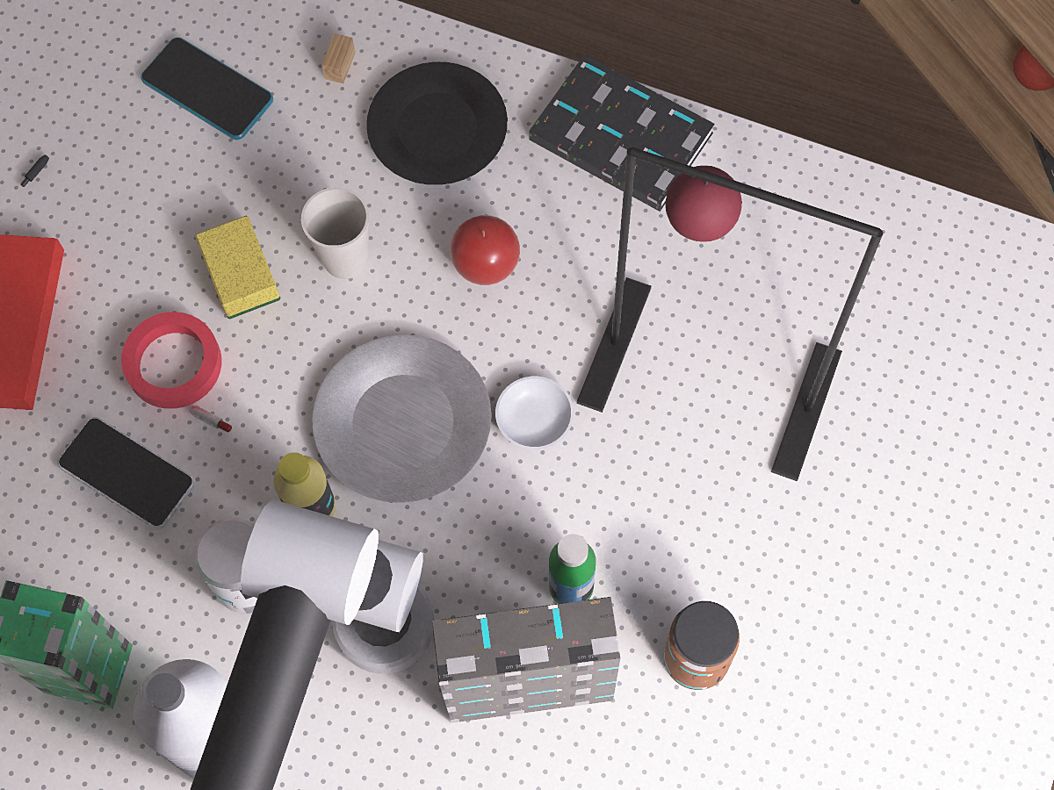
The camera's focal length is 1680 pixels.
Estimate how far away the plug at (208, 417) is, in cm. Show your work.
Real size ≈ 5.0 cm
Opposite edges: (190, 408), (230, 429)
Apparent size = √((230 - 190)² + (429 - 408)²) = 45 px
Distance from the camera = focal length · real size / apparent size = 1680 · 5.0 / 45 = 186.7 cm
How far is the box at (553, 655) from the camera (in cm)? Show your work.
Real size ≈ 16.7 cm
Opposite edges: (437, 672), (618, 647)
Apparent size = √((618 - 437)² + (672 - 647)²) = 183 px
Distance from the camera = focal length · real size / apparent size = 1680 · 16.7 / 183 = 153.3 cm
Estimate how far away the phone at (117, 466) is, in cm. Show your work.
Real size ≈ 14.3 cm
Opposite edges: (73, 438), (179, 506)
Apparent size = √((179 - 73)² + (506 - 438)²) = 126 px
Distance from the camera = focal length · real size / apparent size = 1680 · 14.3 / 126 = 190.7 cm
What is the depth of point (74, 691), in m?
1.676
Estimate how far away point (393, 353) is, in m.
1.863
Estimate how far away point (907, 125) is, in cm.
273.4
